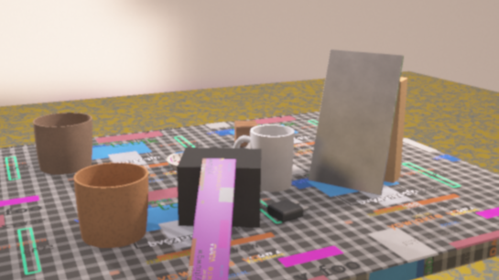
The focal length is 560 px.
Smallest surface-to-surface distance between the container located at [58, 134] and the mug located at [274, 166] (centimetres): 26.8
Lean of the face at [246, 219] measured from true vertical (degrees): 0
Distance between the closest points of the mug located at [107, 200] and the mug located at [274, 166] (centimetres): 18.7
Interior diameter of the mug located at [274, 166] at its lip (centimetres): 6.6
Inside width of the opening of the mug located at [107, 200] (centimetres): 9.3
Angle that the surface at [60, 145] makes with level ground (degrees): 88
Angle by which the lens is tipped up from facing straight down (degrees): 73
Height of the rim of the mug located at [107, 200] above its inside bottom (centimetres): 8.0
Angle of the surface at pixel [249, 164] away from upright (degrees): 89
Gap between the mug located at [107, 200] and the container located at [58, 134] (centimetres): 19.8
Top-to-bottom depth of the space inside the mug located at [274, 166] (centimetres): 9.2
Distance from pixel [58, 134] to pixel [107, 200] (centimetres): 30.6
